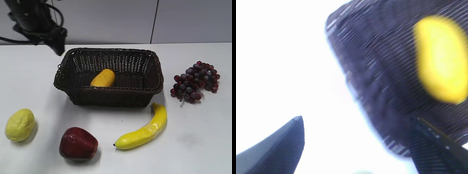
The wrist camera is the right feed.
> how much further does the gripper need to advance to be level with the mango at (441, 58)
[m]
About 0.117 m
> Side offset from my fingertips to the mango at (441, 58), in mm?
Right 106 mm
